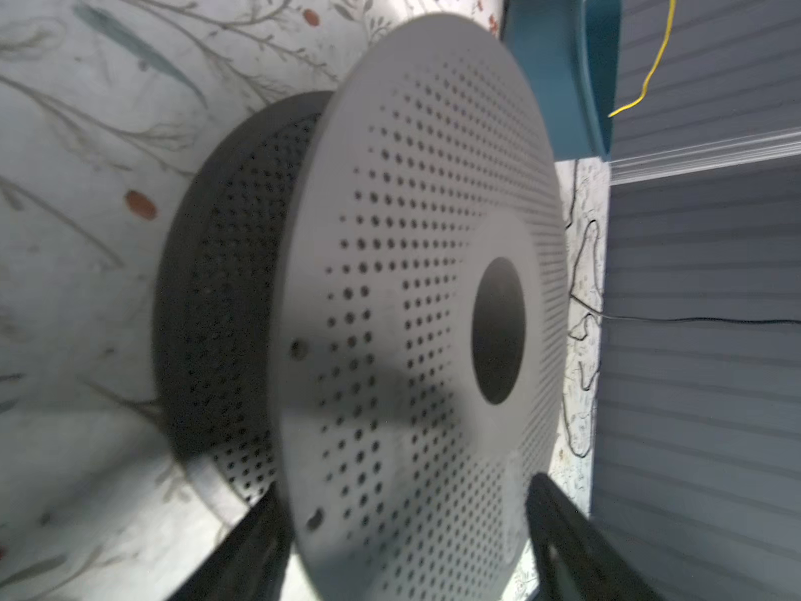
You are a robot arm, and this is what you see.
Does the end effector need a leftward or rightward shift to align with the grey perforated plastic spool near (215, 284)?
Left.
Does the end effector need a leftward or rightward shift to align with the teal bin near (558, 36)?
Right.
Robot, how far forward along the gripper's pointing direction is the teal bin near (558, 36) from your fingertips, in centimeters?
23.4 centimeters.
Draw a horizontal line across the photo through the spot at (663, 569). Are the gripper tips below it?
No.
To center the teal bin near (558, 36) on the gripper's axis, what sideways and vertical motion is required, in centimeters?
Right: 11.0 centimeters and up: 13.8 centimeters.
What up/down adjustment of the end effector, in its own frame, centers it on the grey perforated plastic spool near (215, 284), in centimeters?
Up: 4.5 centimeters.
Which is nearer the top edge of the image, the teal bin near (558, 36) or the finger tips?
The teal bin near (558, 36).
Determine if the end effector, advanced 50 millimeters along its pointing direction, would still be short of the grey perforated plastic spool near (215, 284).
No.
